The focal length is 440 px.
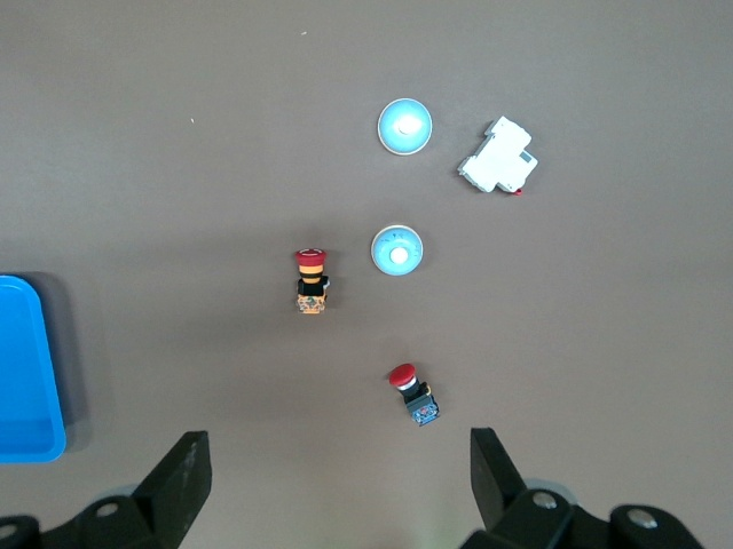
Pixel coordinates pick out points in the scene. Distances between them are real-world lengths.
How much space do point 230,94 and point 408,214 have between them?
0.26m

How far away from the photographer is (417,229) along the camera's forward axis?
21.97 inches

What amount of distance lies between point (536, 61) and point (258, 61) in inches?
12.78

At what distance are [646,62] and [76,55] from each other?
667 millimetres

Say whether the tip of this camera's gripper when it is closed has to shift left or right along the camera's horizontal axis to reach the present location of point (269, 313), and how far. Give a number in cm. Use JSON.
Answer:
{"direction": "left", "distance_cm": 12.0}

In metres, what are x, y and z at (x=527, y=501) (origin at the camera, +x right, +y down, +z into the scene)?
(0.038, 0.054, 0.104)

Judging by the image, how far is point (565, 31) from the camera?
50.4 centimetres

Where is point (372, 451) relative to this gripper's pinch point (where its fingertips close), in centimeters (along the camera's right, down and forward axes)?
(1.6, 18.9, 46.4)

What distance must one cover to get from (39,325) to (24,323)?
51 millimetres

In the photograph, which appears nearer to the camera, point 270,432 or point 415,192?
point 415,192

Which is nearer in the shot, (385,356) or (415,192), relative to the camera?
(415,192)

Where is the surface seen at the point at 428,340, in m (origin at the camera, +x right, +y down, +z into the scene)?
(0.080, 0.085, 0.591)

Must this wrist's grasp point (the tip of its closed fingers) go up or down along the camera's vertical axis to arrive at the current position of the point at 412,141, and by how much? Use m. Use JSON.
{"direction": "up", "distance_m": 0.216}

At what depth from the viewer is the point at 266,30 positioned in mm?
508

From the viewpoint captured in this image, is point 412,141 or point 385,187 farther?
point 385,187

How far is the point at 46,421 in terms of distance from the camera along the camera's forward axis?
0.62 m

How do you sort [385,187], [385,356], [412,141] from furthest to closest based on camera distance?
[385,356] → [385,187] → [412,141]

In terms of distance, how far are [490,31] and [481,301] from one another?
32.3cm

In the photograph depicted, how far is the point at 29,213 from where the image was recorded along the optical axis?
55.7 cm

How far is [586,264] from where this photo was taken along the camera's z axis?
0.56 metres

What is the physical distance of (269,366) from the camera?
0.60 metres

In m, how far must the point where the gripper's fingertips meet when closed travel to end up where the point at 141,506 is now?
0.07

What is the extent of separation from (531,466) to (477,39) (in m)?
0.57

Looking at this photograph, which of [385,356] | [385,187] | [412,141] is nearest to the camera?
[412,141]

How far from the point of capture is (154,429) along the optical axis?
62.4 cm

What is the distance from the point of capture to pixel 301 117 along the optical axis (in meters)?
0.53

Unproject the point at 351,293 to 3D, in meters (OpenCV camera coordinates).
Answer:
(-0.023, 0.022, 0.577)
